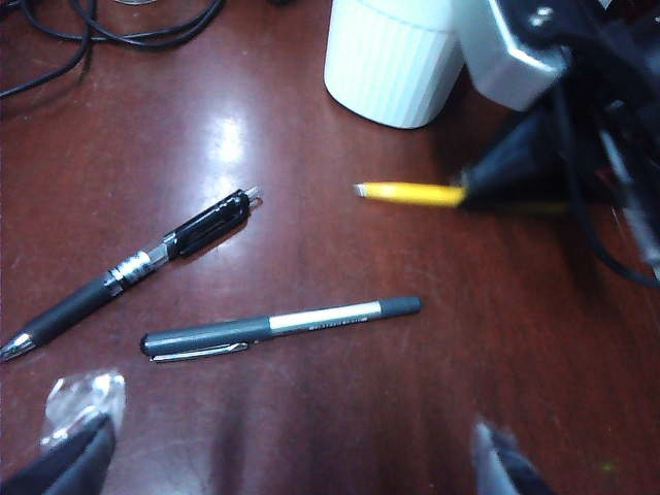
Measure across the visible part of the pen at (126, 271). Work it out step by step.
Real span: about 1.3 cm
Endpoints: (121, 262), (134, 284)
Apparent span = sqrt((134 - 121)^2 + (284 - 262)^2) = 26 px
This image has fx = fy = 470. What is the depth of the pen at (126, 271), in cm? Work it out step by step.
Depth = focal length * real span / apparent span = 470 * 1.3 / 26 = 23.5 cm
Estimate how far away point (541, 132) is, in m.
0.232
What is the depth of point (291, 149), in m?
0.296
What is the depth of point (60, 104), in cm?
29.4
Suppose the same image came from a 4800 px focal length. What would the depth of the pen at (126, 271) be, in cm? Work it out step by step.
Depth = focal length * real span / apparent span = 4800 * 1.3 / 26 = 240.0 cm
